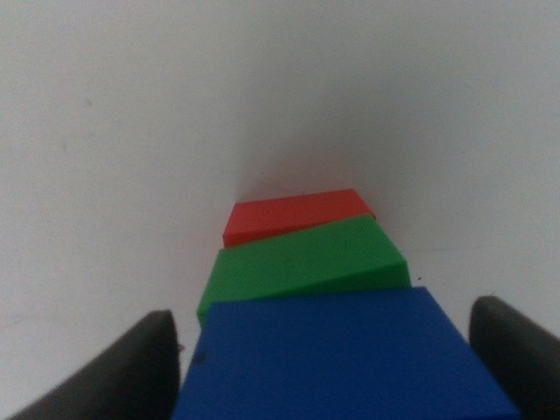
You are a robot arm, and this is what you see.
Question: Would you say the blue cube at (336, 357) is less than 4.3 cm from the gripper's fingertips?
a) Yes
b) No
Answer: a

